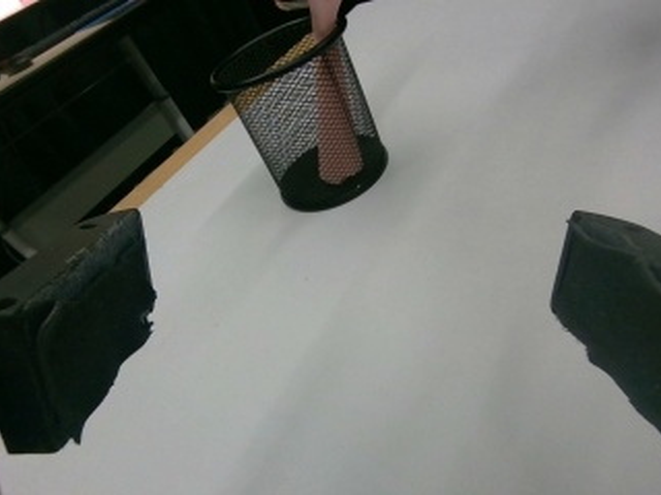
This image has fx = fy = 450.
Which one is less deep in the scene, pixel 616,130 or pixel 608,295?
Pixel 608,295.
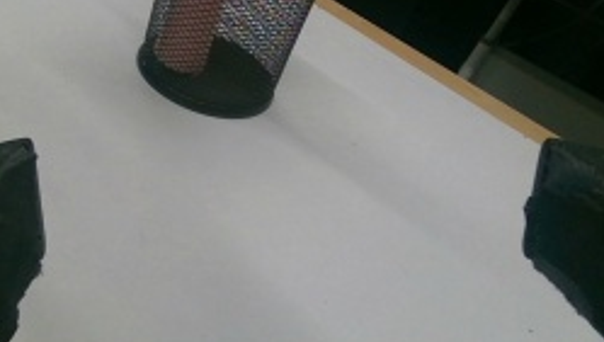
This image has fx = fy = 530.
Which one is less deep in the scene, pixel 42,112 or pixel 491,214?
Pixel 42,112.
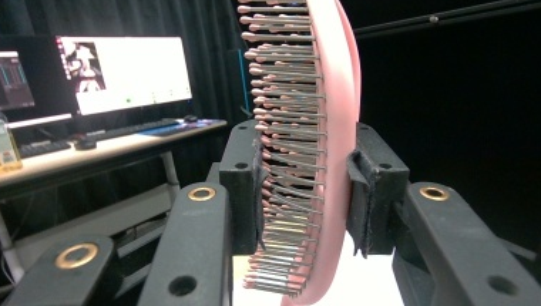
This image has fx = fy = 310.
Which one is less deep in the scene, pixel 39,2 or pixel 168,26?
Pixel 39,2.
